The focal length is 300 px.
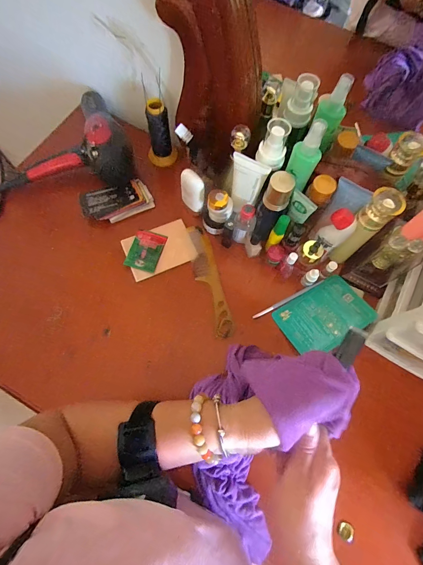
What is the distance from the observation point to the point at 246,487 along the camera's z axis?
0.42 metres

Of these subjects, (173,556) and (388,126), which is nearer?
(173,556)

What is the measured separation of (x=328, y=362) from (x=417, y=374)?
0.29 meters

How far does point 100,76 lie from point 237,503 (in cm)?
113.3

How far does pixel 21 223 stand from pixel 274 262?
1.595 ft

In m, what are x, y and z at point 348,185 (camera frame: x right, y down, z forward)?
(0.209, -0.148, 0.454)

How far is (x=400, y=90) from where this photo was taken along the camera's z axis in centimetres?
65.4

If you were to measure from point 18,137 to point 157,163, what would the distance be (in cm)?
77.1

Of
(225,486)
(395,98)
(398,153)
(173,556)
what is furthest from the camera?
(395,98)

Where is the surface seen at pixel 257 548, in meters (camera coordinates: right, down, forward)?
(0.063, 0.359, 0.402)

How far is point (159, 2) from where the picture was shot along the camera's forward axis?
1.246 ft

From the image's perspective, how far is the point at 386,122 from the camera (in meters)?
0.67

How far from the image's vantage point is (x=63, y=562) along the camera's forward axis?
0.16 metres

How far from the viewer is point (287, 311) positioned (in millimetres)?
519

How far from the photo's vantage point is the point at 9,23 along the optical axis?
701mm

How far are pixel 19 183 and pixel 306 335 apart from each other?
2.000 feet

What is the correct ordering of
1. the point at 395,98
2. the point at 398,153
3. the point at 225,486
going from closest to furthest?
1. the point at 225,486
2. the point at 398,153
3. the point at 395,98

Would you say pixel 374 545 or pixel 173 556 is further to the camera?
pixel 374 545

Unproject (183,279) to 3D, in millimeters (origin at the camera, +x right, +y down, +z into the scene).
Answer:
(-50, -5, 534)

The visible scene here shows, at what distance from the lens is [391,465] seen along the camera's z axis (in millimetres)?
466

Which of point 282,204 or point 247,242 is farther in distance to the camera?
point 247,242

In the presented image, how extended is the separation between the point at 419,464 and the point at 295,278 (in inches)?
13.38

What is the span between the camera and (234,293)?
52.8 centimetres
